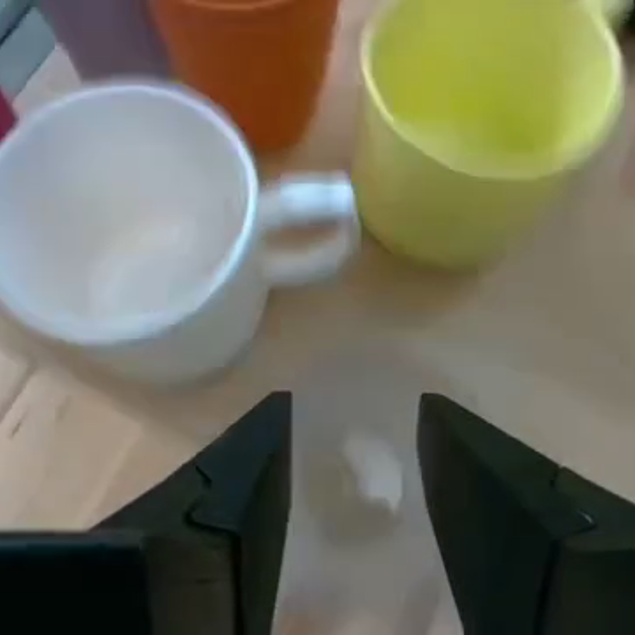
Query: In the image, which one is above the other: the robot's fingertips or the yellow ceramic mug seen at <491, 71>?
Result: The yellow ceramic mug seen at <491, 71>
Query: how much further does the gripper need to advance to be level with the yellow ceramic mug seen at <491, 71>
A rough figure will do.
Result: Around 0.15 m
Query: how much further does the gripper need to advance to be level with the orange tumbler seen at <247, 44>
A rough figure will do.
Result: Around 0.12 m
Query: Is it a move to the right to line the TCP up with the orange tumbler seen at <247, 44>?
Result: No
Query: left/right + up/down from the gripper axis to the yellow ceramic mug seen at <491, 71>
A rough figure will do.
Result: 0.06 m right / 0.07 m up
